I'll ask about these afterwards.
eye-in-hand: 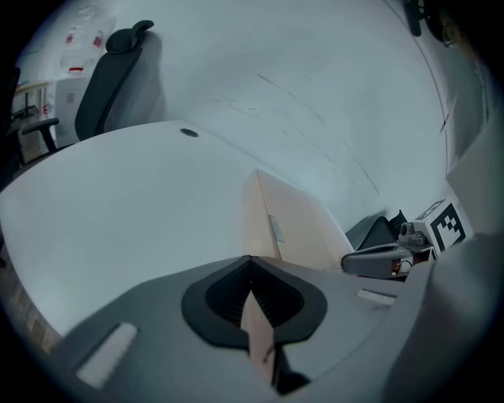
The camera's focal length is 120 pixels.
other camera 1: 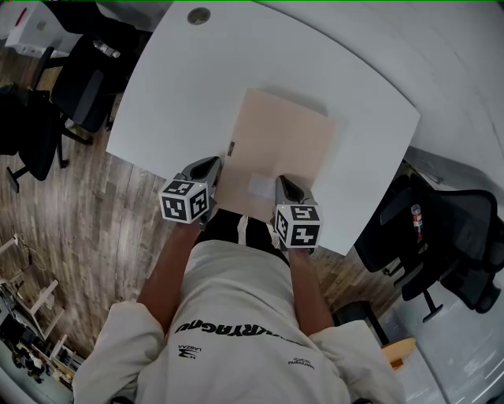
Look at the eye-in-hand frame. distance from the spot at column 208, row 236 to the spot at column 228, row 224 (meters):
0.04
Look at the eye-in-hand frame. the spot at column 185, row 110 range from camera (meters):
0.41
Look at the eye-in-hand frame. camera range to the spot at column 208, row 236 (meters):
0.15
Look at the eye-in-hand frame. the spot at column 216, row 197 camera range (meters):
0.22
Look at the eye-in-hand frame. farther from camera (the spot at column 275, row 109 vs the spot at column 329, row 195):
spot at column 329, row 195
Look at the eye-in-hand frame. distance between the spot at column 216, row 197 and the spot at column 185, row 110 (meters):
0.49
